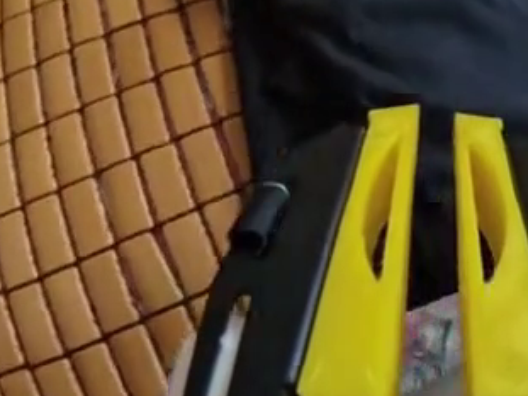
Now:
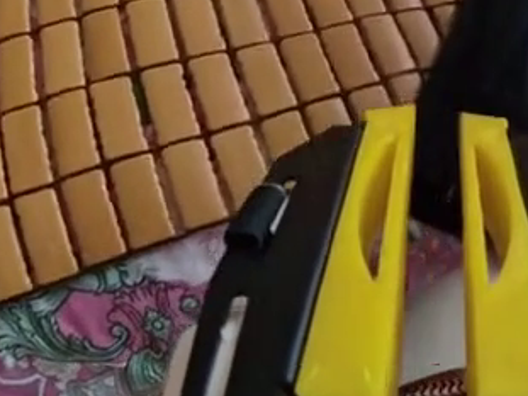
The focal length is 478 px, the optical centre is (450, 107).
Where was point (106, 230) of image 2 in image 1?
hidden
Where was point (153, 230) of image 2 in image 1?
hidden
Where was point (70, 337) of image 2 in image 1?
hidden
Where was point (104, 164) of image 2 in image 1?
hidden
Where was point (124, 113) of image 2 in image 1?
hidden
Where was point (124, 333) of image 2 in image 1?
hidden
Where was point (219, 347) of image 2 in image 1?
on the gripper
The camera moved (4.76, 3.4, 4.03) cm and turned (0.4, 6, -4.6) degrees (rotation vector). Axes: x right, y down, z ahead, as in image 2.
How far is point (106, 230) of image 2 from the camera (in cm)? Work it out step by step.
Match in image 1: hidden, so can't triangulate
Estimated depth ~ 15.2 cm
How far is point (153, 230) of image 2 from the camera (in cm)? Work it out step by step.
Match in image 1: hidden, so can't triangulate
Estimated depth ~ 16.0 cm
